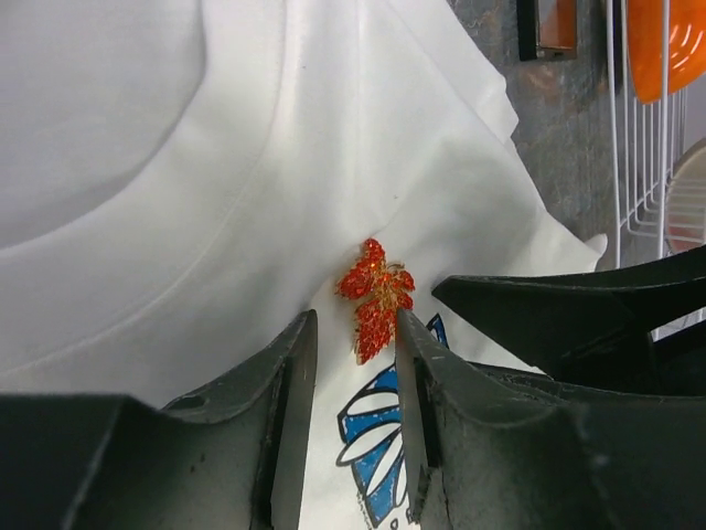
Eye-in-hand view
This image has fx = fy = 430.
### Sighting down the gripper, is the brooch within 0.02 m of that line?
Yes.

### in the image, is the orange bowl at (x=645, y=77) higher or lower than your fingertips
Higher.

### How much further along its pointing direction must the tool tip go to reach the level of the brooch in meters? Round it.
~0.02 m.

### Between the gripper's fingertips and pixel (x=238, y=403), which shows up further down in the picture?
Pixel (x=238, y=403).

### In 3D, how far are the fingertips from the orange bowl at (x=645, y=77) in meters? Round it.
~0.33 m.

